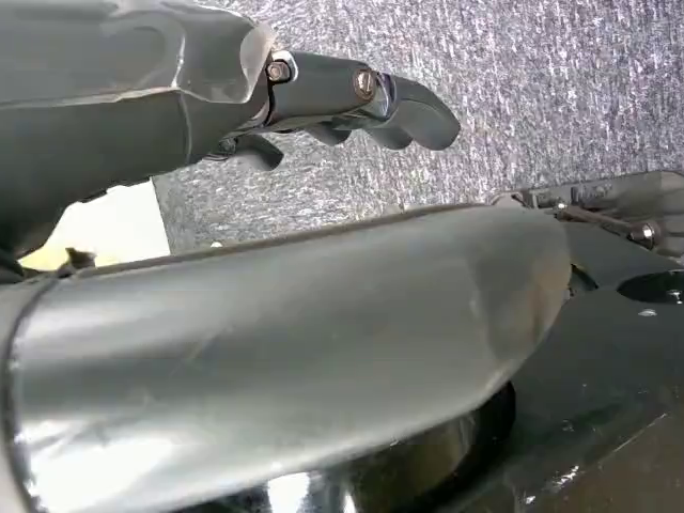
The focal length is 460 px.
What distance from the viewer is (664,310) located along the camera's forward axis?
6.89 inches

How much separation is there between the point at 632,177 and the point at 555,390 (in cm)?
48.3

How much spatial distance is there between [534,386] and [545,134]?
0.508 metres

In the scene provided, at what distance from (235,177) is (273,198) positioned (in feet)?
0.355

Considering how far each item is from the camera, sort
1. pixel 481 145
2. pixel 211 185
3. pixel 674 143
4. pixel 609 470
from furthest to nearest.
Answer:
pixel 211 185 > pixel 481 145 > pixel 674 143 > pixel 609 470

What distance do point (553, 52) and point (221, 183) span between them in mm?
670

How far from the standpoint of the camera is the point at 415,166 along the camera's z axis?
684 millimetres

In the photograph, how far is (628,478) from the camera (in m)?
0.115

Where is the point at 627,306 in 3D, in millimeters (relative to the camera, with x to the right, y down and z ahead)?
(116, 20, 185)

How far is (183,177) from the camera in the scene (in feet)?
3.445

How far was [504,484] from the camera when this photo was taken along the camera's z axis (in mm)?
100

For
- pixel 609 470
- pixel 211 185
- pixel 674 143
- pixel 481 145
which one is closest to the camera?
pixel 609 470

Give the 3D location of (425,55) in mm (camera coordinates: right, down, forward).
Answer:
(115, -277, 630)

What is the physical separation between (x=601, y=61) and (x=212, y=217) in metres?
0.786

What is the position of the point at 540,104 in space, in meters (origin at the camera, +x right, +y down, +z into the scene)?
(0.241, -0.185, 0.557)

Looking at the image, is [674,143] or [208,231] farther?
[208,231]

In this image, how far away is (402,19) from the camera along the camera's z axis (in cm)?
63.8

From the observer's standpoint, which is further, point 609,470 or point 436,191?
point 436,191

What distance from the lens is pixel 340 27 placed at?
0.698 meters

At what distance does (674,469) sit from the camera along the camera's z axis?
125mm

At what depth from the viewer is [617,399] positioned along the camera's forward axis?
0.394 feet

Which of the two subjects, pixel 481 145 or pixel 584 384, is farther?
pixel 481 145

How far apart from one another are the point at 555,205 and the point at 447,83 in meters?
0.220
